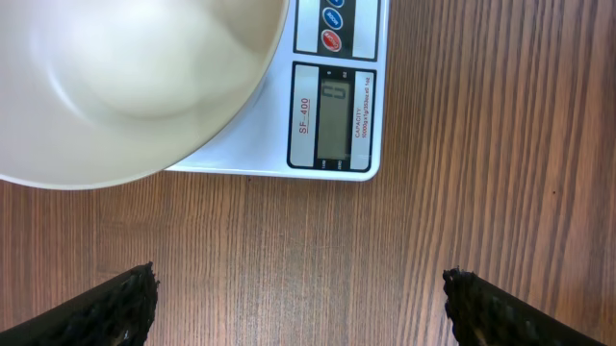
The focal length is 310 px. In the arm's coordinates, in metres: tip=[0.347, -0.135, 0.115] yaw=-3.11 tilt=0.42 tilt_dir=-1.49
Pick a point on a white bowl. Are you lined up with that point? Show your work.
White bowl: at (131, 73)
Where the gripper would land: (311, 215)
Error right in the picture ≈ -0.103 m
Error up in the picture ≈ 0.087 m
Picture right, in the arm's axes = (cos(yaw), sin(yaw)) = (cos(-3.11), sin(-3.11)) = (-1.000, -0.032)
Picture up, in the arm's axes = (-sin(yaw), cos(yaw)) = (0.032, -1.000)
Move = error right × picture right + error up × picture up = -0.103 × (-1.000, -0.032) + 0.087 × (0.032, -1.000) = (0.106, -0.084) m
Target = tip + move = (0.347, -0.135) + (0.106, -0.084) = (0.453, -0.219) m
Distance to move = √(0.106² + (-0.084)²) = 0.135 m
Lined up (within 0.02 m)? 0.135 ≥ 0.02, so no
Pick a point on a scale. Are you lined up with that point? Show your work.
Scale: at (302, 133)
Where the gripper would land: (311, 215)
Error right in the picture ≈ -0.006 m
Error up in the picture ≈ 0.056 m
Picture right, in the arm's axes = (cos(yaw), sin(yaw)) = (cos(-3.11), sin(-3.11)) = (-1.000, -0.032)
Picture up, in the arm's axes = (-sin(yaw), cos(yaw)) = (0.032, -1.000)
Move = error right × picture right + error up × picture up = -0.006 × (-1.000, -0.032) + 0.056 × (0.032, -1.000) = (0.008, -0.056) m
Target = tip + move = (0.347, -0.135) + (0.008, -0.056) = (0.355, -0.191) m
Distance to move = √(0.008² + (-0.056)²) = 0.057 m
Lined up (within 0.02 m)? 0.057 ≥ 0.02, so no
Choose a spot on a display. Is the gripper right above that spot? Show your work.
Display: at (332, 142)
Where the gripper would land: (311, 215)
Error right in the picture ≈ 0.014 m
Error up in the picture ≈ 0.051 m
Picture right, in the arm's axes = (cos(yaw), sin(yaw)) = (cos(-3.11), sin(-3.11)) = (-1.000, -0.032)
Picture up, in the arm's axes = (-sin(yaw), cos(yaw)) = (0.032, -1.000)
Move = error right × picture right + error up × picture up = 0.014 × (-1.000, -0.032) + 0.051 × (0.032, -1.000) = (-0.012, -0.051) m
Target = tip + move = (0.347, -0.135) + (-0.012, -0.051) = (0.335, -0.186) m
Distance to move = √((-0.012)² + (-0.051)²) = 0.052 m
Lined up (within 0.02 m)? 0.052 ≥ 0.02, so no
